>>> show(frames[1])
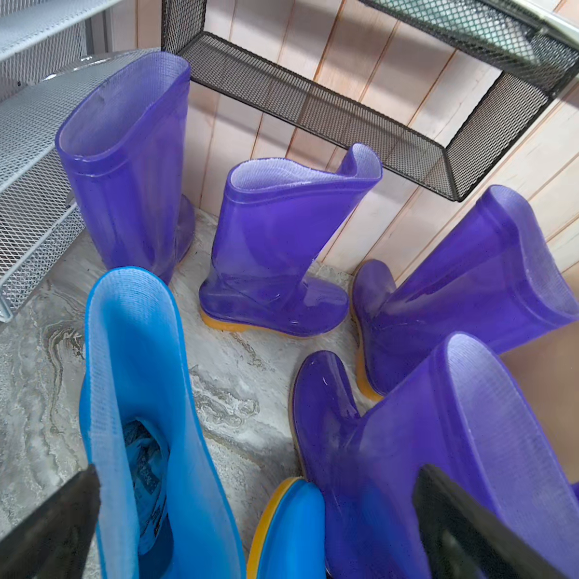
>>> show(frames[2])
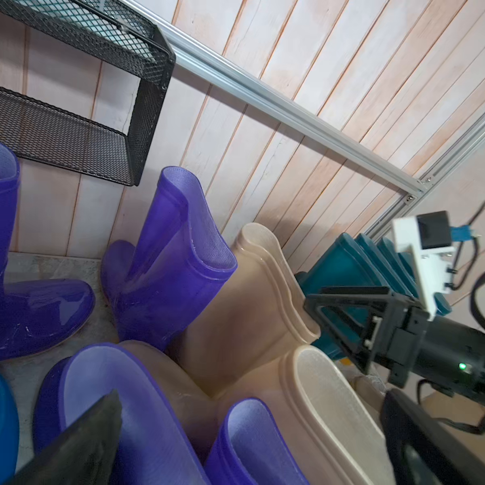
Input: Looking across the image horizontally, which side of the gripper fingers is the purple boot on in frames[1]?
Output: right
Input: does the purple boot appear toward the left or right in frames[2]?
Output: left
